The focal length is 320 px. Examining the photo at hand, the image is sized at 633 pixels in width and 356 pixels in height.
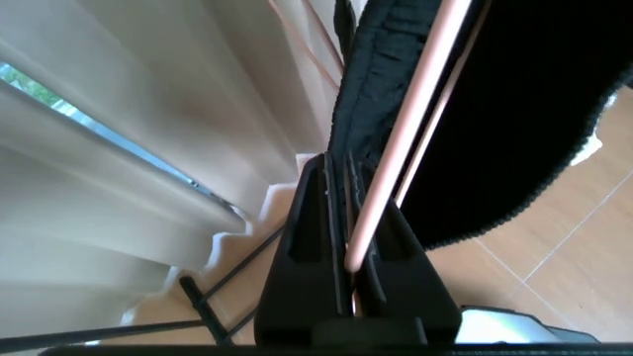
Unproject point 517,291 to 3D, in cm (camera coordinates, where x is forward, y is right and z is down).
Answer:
(103.2, 66.4, 36.7)

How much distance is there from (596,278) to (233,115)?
47.62 inches

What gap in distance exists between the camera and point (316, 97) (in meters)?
1.002

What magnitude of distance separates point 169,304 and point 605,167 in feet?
5.470

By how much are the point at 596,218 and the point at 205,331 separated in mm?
1412

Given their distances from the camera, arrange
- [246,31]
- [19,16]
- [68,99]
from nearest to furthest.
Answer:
1. [19,16]
2. [68,99]
3. [246,31]

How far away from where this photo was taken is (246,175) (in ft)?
3.535

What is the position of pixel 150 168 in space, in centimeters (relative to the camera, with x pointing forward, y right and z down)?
(69.7, -35.2, -2.1)

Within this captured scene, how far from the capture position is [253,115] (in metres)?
0.848

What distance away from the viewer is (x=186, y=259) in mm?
1103

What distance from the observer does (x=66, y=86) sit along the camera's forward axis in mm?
463

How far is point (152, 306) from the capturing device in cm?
123.5

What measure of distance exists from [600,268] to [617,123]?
551mm

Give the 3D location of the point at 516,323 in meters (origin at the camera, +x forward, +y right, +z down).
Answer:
(0.781, 0.501, 0.359)

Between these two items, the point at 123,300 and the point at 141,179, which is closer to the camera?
the point at 141,179

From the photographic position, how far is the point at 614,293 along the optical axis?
98.4cm

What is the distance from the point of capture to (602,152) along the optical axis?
113.9 centimetres

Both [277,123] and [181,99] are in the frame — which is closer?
[181,99]

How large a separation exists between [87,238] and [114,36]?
1.476ft

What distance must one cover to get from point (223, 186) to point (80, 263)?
0.399 meters

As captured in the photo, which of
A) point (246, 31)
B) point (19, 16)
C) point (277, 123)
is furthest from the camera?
point (277, 123)

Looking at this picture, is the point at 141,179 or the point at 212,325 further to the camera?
the point at 212,325

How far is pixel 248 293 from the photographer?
1.184 m
